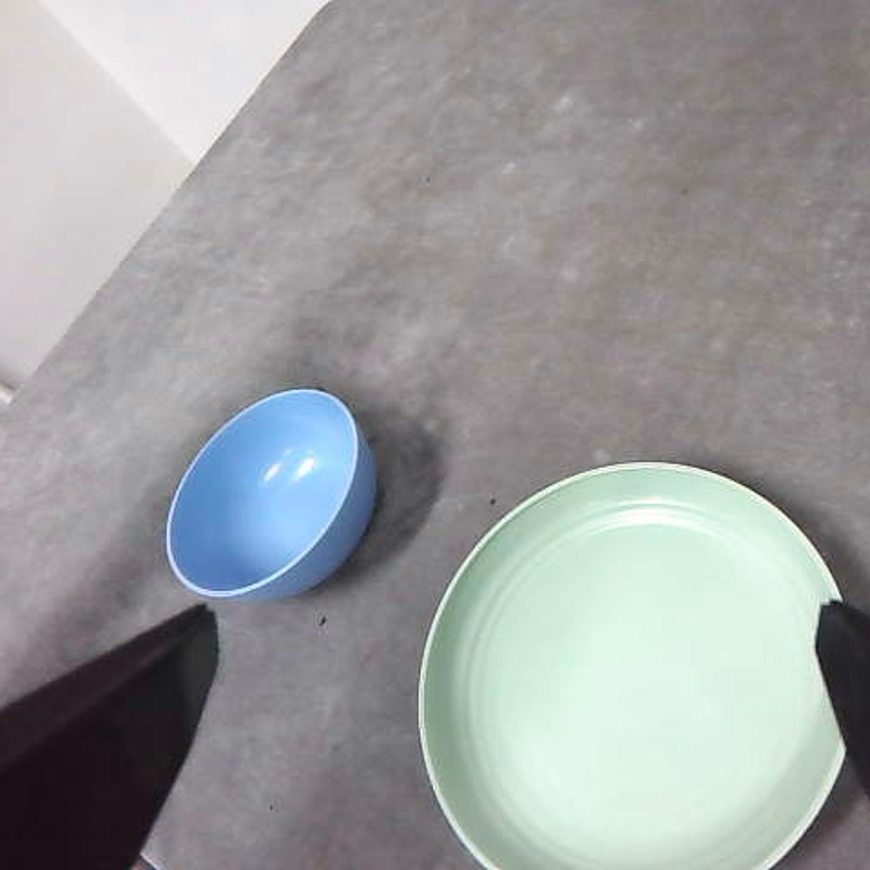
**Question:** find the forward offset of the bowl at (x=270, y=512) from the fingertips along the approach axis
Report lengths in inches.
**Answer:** 14.6 in

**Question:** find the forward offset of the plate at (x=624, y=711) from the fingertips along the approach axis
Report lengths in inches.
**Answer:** 7.7 in

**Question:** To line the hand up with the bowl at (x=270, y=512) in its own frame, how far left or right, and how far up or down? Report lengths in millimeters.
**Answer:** left by 159 mm, down by 168 mm

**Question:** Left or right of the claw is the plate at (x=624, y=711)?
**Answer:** right

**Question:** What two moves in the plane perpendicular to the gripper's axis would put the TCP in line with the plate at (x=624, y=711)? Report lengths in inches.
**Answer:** right by 1.9 in, down by 7.1 in

